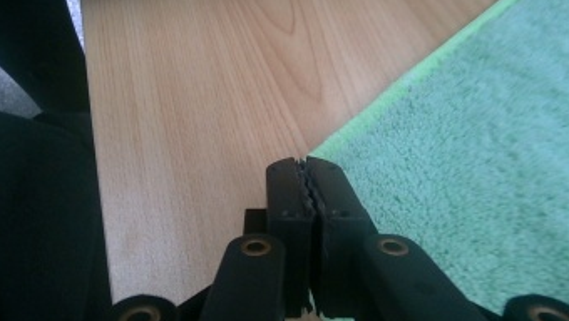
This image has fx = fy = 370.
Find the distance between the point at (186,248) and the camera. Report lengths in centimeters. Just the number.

13.5

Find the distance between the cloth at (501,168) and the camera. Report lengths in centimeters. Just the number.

13.7

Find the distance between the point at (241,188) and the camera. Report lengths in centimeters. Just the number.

14.3

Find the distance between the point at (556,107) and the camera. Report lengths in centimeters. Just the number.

14.5

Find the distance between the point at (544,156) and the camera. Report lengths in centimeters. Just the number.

13.7

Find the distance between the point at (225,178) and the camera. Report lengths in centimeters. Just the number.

14.5

